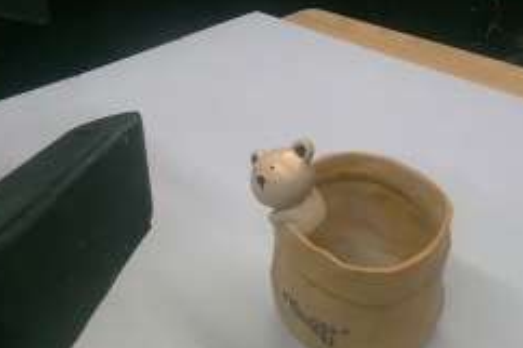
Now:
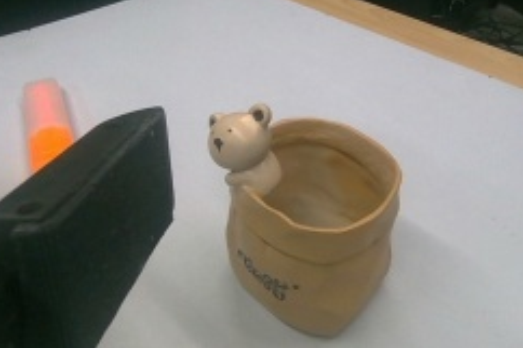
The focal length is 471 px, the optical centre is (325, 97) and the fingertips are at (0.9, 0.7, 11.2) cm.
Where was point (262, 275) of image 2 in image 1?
[309, 319]
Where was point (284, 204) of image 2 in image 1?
[329, 242]
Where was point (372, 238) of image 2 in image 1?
[424, 278]
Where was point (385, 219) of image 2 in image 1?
[437, 257]
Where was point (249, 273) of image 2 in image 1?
[296, 316]
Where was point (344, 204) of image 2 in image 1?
[392, 241]
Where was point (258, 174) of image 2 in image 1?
[302, 211]
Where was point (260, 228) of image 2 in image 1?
[306, 268]
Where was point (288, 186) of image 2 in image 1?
[333, 224]
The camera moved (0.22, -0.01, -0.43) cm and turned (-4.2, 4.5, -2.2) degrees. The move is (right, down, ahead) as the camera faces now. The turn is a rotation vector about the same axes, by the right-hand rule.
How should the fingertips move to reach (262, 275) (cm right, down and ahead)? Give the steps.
Same point in image 1: (309, 319)
Lens distortion: small
Without the rotation = (309, 319) rotated by (4.2, -4.5, 2.2) degrees = (265, 278)
Parallax in x = 265 - 262 = 3 px, too small to triangulate
Depth ≈ 21.3 cm
Right of the camera = (x - centre x) · depth / focal length = (262 - 325) · 21.3 / 471 = -2.8 cm
Down from the camera = (y - centre y) · depth / focal length = (275 - 97) · 21.3 / 471 = 8.0 cm
Offset = (right, down, depth) - fingertips = (-2.8, 8.0, 21.3) - (0.9, 0.7, 11.2) = (-3.7, 7.3, 10.1) cm
Between the fingers? no
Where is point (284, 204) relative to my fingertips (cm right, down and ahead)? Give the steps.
Same point in image 1: (329, 242)
Lens distortion: small
Without the rotation = (329, 242) rotated by (4.2, -4.5, 2.2) degrees = (287, 205)
Parallax in x = 287 - 284 = 3 px, too small to triangulate
Depth ≈ 25.4 cm
Right of the camera = (x - centre x) · depth / focal length = (284 - 325) · 25.4 / 471 = -2.2 cm
Down from the camera = (y - centre y) · depth / focal length = (204 - 97) · 25.4 / 471 = 5.8 cm
Offset = (right, down, depth) - fingertips = (-2.2, 5.8, 25.4) - (0.9, 0.7, 11.2) = (-3.1, 5.1, 14.2) cm
Between the fingers? no
